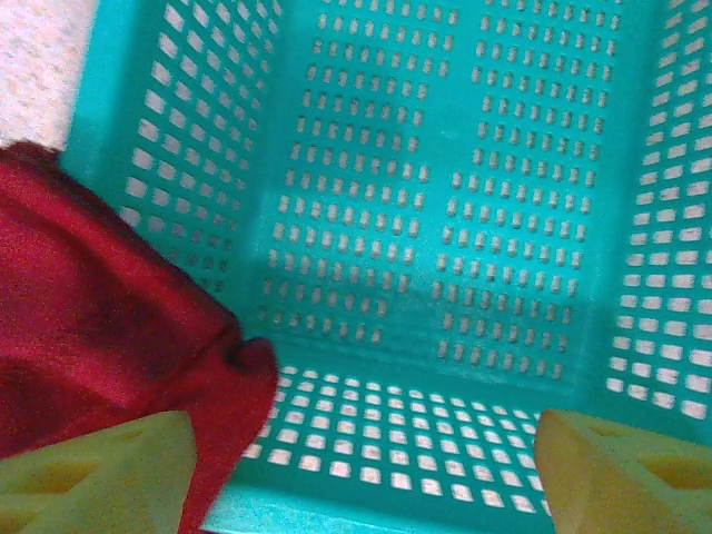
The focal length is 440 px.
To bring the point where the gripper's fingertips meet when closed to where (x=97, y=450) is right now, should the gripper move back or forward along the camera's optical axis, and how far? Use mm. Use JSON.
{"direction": "back", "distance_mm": 20}

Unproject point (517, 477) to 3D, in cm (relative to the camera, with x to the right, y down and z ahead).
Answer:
(6.1, 7.9, 16.4)

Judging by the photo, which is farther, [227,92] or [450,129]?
[450,129]

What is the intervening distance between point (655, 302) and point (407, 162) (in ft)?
0.461

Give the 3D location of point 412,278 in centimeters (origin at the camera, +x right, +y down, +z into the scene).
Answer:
(3.0, 0.4, 23.8)

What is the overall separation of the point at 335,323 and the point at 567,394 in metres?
0.132

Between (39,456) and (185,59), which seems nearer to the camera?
(39,456)

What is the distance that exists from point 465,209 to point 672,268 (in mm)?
100

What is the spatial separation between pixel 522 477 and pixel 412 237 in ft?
0.415

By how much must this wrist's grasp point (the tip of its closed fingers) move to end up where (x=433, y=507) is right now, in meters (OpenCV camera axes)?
(0.023, 0.042, 0.048)

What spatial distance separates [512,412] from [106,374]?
17.9cm

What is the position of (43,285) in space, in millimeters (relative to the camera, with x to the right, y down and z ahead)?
(-82, 4, 112)

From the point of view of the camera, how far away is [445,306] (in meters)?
0.237

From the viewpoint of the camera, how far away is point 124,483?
68mm

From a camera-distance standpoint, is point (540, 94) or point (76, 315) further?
point (540, 94)

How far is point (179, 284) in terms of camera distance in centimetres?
12.8

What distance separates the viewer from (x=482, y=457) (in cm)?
17.3

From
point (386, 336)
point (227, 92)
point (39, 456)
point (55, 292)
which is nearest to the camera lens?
point (39, 456)

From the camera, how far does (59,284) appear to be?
113mm

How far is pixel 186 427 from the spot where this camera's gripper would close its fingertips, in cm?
3.7

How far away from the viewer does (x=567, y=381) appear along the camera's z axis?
236 millimetres

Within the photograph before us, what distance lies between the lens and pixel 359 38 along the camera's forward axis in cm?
24.5

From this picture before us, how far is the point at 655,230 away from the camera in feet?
0.698

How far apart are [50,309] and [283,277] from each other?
133mm

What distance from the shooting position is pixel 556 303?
23.7cm

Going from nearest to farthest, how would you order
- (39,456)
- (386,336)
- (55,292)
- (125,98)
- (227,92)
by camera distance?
(39,456) → (55,292) → (125,98) → (227,92) → (386,336)

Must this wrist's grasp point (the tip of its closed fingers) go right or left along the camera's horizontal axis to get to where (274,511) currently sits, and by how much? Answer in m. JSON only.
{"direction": "left", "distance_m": 0.027}
